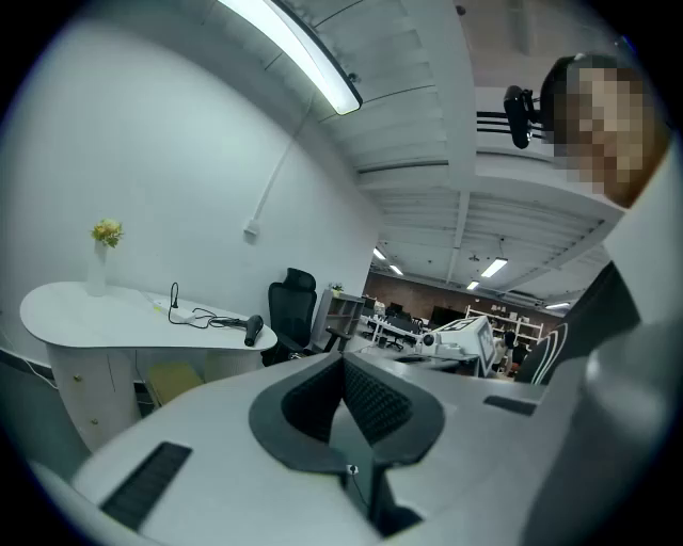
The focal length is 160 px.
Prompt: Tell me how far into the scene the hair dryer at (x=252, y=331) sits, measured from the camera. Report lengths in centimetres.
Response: Approximately 67.9 centimetres

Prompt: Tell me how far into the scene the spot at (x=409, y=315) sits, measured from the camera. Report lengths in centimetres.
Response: Approximately 475.5 centimetres

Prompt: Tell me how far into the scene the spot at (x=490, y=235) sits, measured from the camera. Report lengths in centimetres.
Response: Approximately 211.5 centimetres

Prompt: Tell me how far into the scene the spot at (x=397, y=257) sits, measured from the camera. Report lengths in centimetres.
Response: Approximately 468.5 centimetres

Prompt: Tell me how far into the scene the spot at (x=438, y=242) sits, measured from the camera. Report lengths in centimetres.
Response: Approximately 310.5 centimetres

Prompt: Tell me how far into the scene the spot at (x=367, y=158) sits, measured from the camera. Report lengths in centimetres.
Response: Approximately 165.0 centimetres

